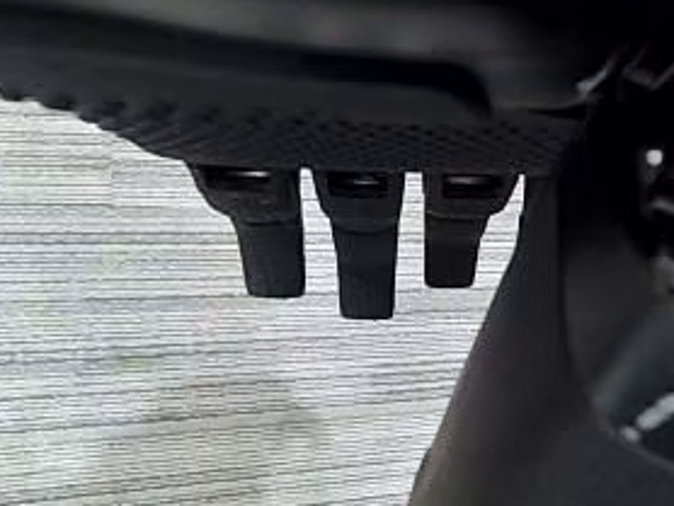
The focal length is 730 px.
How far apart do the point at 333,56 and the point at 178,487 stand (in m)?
0.584

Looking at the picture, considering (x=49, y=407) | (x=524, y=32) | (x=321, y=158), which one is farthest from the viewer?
(x=49, y=407)

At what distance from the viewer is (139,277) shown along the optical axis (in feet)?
2.081

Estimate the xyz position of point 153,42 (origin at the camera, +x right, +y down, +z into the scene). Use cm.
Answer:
(-1.5, -1.7, 6.5)

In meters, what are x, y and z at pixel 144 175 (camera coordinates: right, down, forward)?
(-0.157, -0.064, 0.657)

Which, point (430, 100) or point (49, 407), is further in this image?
point (49, 407)

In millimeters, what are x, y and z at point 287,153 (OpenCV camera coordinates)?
(-5, -11, 88)

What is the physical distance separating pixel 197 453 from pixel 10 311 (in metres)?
0.179

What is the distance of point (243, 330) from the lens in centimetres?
63.7

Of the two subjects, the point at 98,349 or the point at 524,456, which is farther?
the point at 98,349

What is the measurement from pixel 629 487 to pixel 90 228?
2.027 feet

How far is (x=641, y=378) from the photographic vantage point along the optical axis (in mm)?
60

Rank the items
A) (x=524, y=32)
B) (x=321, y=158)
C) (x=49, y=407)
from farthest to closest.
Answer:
(x=49, y=407)
(x=321, y=158)
(x=524, y=32)

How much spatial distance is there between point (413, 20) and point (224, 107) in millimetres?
22

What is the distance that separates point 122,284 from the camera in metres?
0.630

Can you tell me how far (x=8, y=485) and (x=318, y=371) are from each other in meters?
0.243

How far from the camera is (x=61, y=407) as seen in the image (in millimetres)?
600

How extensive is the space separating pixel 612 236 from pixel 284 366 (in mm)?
583

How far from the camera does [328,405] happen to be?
63.3cm

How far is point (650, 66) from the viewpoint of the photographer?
0.062 metres

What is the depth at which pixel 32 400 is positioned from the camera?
598 mm

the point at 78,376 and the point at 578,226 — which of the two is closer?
the point at 578,226

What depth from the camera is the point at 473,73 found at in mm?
66
